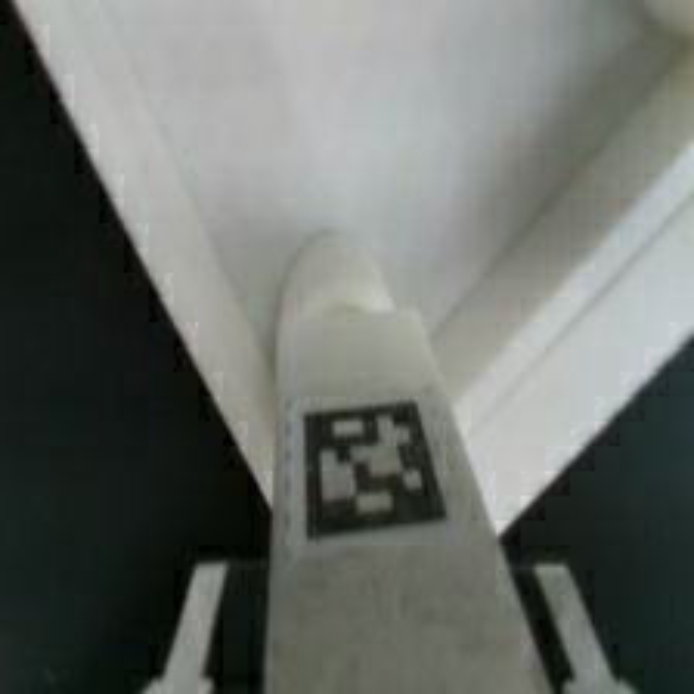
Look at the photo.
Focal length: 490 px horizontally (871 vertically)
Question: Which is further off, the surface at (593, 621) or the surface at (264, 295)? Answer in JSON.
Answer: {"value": "surface at (593, 621)"}

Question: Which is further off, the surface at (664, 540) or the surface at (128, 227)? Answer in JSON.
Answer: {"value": "surface at (664, 540)"}

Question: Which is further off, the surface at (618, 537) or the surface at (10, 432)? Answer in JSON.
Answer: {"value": "surface at (618, 537)"}

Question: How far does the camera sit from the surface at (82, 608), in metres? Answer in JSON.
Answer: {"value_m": 0.155}

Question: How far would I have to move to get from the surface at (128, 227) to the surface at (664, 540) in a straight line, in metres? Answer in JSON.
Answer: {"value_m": 0.187}

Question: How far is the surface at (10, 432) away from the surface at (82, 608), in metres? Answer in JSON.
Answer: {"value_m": 0.038}

